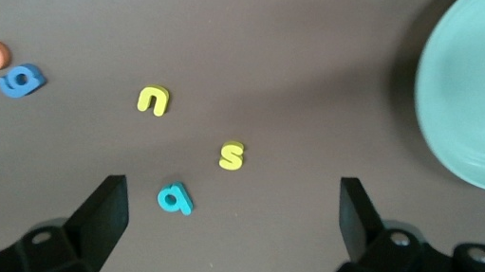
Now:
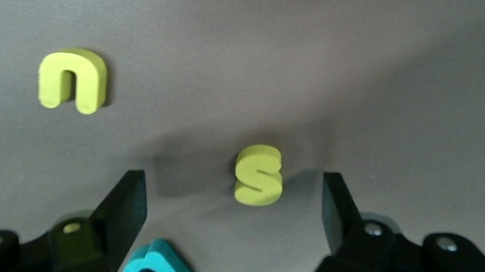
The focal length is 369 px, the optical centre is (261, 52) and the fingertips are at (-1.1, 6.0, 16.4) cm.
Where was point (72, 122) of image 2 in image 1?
[149, 118]
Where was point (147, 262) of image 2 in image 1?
[171, 191]
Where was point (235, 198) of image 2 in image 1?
[219, 164]
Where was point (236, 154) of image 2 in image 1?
[222, 144]
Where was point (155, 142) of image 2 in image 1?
[184, 132]
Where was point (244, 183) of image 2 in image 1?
[224, 157]
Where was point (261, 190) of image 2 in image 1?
[232, 162]
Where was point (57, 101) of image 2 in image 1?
[145, 108]
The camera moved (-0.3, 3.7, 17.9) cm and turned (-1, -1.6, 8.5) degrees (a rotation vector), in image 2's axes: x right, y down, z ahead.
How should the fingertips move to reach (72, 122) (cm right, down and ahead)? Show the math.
Match in image 1: (149, 118)
Lens distortion: small
Corrected for the turn = (149, 118) rotated by (1, 1.6, -8.5) degrees = (171, 126)
Parallax in x = 171 − 72 = 99 px
Pixels from centre = 171 − 261 = -90 px
Depth = (focal length × move right − pixels from centre × move ahead) ÷ parallax = (369 × (-0.3) − (-90) × 17.9) ÷ 99 = (-110.7 − (-1611)) ÷ 99 = 1500.3 ÷ 99 = 15.2 cm
Right of the camera = (x − centre x) × depth ÷ focal length = (72 − 261) × 15.2 ÷ 369 = -7.8 cm
Down from the camera = (y − centre y) × depth ÷ focal length = (122 − 52) × 15.2 ÷ 369 = 2.9 cm
From the fingertips = (right, down, depth) − fingertips = (-7.8, 2.9, 15.2) − (-1.1, 6.0, 16.4) = (-6.7, -3.1, -1.2) cm
Would the fingertips close on that exact spot? no
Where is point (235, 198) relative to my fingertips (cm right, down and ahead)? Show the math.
Match in image 1: (219, 164)
Lens distortion: small
Corrected for the turn = (219, 164) rotated by (1, 1.6, -8.5) degrees = (246, 161)
Parallax in y = 161 − 198 = -37 px
Pixels from centre = 161 − 52 = 109 px
Depth = (focal length × move down − pixels from centre × move ahead) ÷ parallax = (369 × 3.7 − 109 × 17.9) ÷ (-37) = (1365.3 − 1951.1) ÷ (-37) = -585.8 ÷ (-37) = 15.8 cm
Right of the camera = (x − centre x) × depth ÷ focal length = (235 − 261) × 15.8 ÷ 369 = -1.1 cm
Down from the camera = (y − centre y) × depth ÷ focal length = (198 − 52) × 15.8 ÷ 369 = 6.3 cm
From the fingertips = (right, down, depth) − fingertips = (-1.1, 6.3, 15.8) − (-1.1, 6.0, 16.4) = (0.0, 0.3, -0.6) cm
Would the fingertips close on that exact spot? yes
